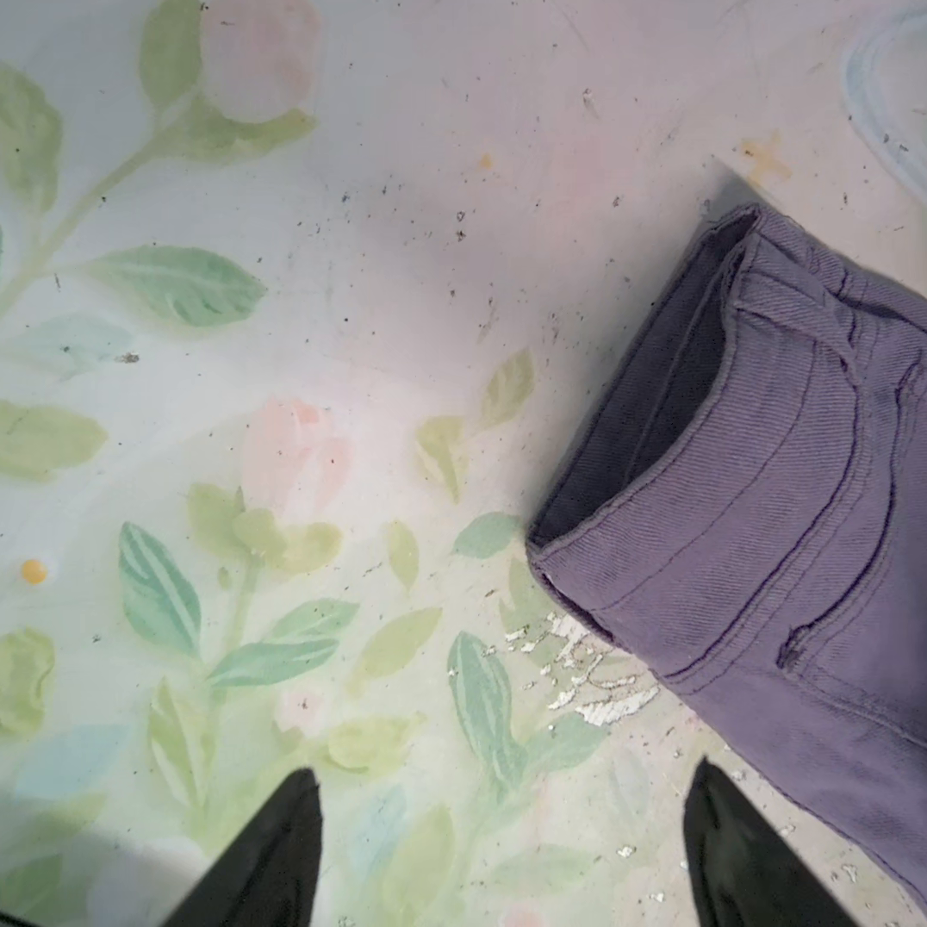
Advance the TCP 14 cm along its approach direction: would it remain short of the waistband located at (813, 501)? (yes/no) No.
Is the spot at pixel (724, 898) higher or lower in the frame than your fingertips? Lower.
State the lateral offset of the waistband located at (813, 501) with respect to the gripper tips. Right 4.4 in.
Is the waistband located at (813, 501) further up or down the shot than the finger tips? Up.
